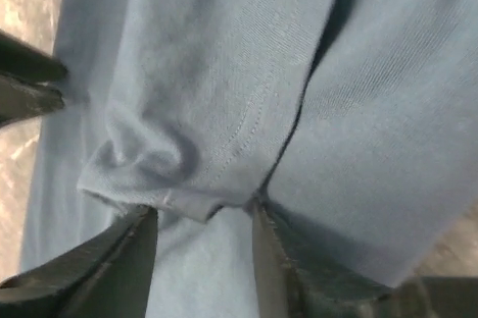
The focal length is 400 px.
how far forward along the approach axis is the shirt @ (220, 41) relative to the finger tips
47 mm

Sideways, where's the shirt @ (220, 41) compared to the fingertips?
Right: 6 mm

